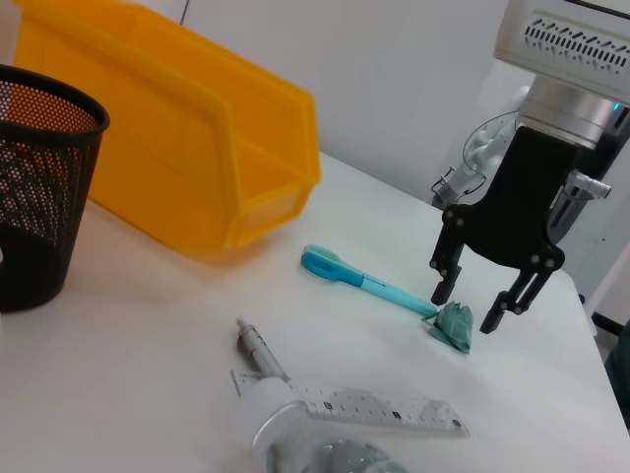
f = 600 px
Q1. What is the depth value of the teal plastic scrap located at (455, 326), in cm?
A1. The camera sees the teal plastic scrap located at (455, 326) at a depth of 46.6 cm.

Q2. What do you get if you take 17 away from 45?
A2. Taking 17 away from 45 leaves 28.

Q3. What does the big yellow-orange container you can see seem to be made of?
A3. Smooth plastic

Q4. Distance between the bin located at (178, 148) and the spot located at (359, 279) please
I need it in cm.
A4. A straight line from the bin located at (178, 148) to the spot located at (359, 279) would be 18.3 cm long.

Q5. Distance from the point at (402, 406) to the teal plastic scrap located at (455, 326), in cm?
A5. The distance of the teal plastic scrap located at (455, 326) from the point at (402, 406) is about 12.0 cm.

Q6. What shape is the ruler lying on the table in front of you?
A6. The ruler is a long, thin, straight-edged strip.

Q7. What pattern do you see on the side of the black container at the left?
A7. A fine mesh of small holes

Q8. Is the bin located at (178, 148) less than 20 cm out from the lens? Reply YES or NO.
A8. NO.

